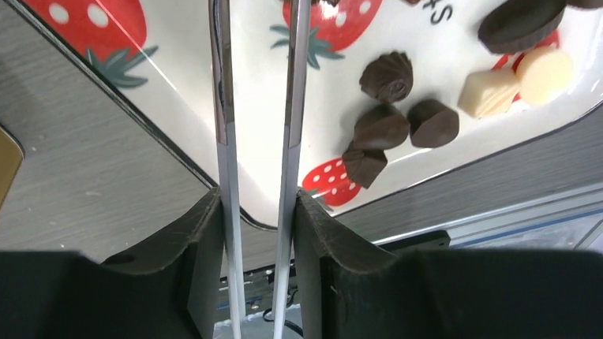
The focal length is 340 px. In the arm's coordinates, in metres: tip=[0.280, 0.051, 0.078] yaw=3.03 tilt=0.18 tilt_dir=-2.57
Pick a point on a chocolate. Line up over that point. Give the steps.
Chocolate: at (525, 20)
Where the gripper would land: (242, 105)
Error right in the image ≈ 0.138 m
Error up in the image ≈ 0.050 m
Image right, in the arm's axes = (cos(yaw), sin(yaw)) = (cos(3.03), sin(3.03)) = (-0.994, 0.111)
Image up, in the arm's axes = (-sin(yaw), cos(yaw)) = (-0.111, -0.994)
Move = error right × image right + error up × image up = 0.138 × (-0.994, 0.111) + 0.050 × (-0.111, -0.994) = (-0.143, -0.034) m
Target = tip + move = (0.280, 0.051) + (-0.143, -0.034) = (0.137, 0.017) m
Distance to move = √((-0.143)² + (-0.034)²) = 0.147 m
Already lined up (within 0.02 m)? 0.147 ≥ 0.02, so no
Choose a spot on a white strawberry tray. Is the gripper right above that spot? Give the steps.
White strawberry tray: at (121, 8)
Where the gripper would land: (242, 105)
Error right in the image ≈ -0.051 m
Error up in the image ≈ 0.060 m
Image right, in the arm's axes = (cos(yaw), sin(yaw)) = (cos(3.03), sin(3.03)) = (-0.994, 0.111)
Image up, in the arm's axes = (-sin(yaw), cos(yaw)) = (-0.111, -0.994)
Move = error right × image right + error up × image up = -0.051 × (-0.994, 0.111) + 0.060 × (-0.111, -0.994) = (0.044, -0.065) m
Target = tip + move = (0.280, 0.051) + (0.044, -0.065) = (0.324, -0.014) m
Distance to move = √(0.044² + (-0.065)²) = 0.078 m
Lined up (within 0.02 m)? 0.078 ≥ 0.02, so no
